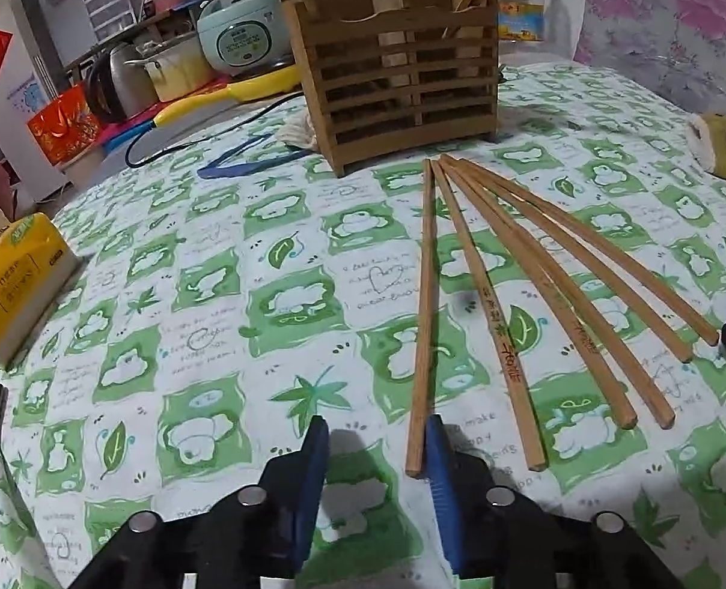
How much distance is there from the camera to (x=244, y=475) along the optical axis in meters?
0.118

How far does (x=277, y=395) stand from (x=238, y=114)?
475 mm

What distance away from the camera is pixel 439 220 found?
8.11 inches

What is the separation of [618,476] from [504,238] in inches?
5.08

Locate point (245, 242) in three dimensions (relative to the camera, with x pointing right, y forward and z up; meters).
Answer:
(-0.072, 0.220, 0.033)

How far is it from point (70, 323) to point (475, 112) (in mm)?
346

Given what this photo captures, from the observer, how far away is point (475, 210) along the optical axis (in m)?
0.209

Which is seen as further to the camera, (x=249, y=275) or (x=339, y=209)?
(x=339, y=209)

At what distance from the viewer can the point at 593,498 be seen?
0.300 ft

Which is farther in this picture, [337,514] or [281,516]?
[337,514]

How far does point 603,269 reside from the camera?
0.160 meters

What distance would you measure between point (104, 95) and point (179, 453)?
992mm

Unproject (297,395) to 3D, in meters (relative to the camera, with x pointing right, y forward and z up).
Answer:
(-0.026, 0.140, -0.039)

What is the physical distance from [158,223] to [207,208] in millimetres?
48

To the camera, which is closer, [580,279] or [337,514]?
[337,514]

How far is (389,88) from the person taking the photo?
23.2cm

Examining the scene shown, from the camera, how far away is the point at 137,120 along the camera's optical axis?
2.359ft

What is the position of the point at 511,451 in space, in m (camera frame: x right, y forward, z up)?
(0.051, 0.111, -0.053)

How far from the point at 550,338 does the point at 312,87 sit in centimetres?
21.3

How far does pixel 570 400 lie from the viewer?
0.119 meters

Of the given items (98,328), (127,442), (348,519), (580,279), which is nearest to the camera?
(348,519)

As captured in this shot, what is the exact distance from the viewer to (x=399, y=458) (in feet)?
0.382

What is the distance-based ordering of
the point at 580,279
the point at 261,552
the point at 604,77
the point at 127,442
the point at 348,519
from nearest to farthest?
the point at 261,552
the point at 348,519
the point at 127,442
the point at 580,279
the point at 604,77
